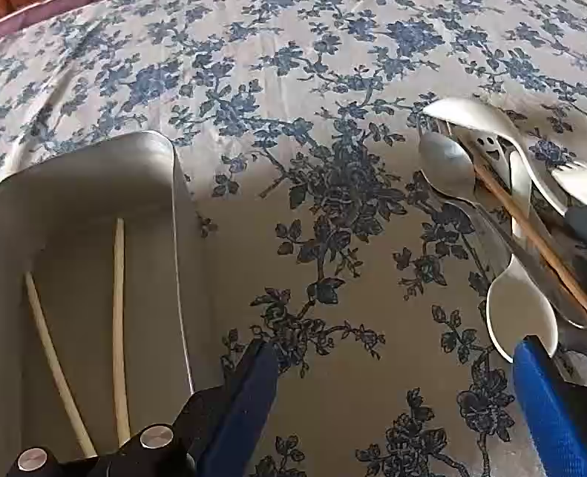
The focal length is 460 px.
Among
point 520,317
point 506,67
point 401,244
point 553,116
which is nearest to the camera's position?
point 520,317

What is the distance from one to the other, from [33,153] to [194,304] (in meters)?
0.250

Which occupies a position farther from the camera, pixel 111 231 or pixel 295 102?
pixel 295 102

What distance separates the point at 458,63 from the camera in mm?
331

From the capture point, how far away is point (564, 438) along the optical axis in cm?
7.3

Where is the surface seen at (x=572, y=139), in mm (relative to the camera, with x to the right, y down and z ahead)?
(187, -68, 263)

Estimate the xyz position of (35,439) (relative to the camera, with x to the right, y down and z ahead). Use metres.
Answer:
(-0.132, 0.095, 0.183)

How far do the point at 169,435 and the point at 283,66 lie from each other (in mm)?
319

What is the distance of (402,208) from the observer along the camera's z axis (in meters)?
0.243

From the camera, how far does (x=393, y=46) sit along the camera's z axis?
35.6 cm

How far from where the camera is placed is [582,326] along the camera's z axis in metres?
0.173

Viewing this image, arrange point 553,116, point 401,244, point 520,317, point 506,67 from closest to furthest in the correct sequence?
point 520,317 < point 401,244 < point 553,116 < point 506,67

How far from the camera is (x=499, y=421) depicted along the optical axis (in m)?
0.164

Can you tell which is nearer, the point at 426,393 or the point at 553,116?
the point at 426,393

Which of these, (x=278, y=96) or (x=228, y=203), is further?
(x=278, y=96)

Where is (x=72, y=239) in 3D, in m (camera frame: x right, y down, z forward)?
(-0.136, 0.001, 0.254)

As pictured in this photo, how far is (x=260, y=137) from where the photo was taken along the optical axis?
0.964 ft

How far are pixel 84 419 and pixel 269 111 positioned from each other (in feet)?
0.746

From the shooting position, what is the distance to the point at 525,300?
7.05 inches

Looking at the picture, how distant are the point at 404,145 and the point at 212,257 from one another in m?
0.135

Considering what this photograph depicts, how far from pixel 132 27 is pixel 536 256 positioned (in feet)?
1.516

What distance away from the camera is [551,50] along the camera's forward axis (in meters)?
0.341

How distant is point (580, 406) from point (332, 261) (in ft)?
0.516
